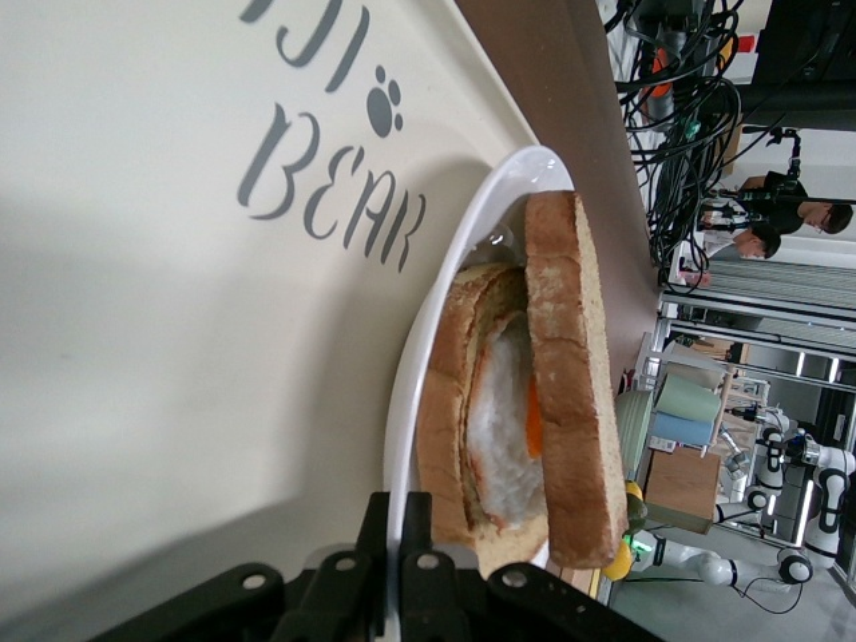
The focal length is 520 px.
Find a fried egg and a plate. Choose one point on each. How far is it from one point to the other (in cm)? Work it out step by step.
Fried egg: pixel (503, 435), depth ≈ 19.7 cm
Plate: pixel (532, 170), depth ≈ 20.7 cm
Difference across the image ≈ 10.5 cm
Depth difference = 20.7 - 19.7 = 1.0 cm
Straight-line distance = √(difference across the image² + depth difference²) = √(10.5² + 1.0²) = 10.5 cm
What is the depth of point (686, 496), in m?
2.664
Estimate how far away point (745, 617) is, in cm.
224.8
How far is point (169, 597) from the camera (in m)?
0.116
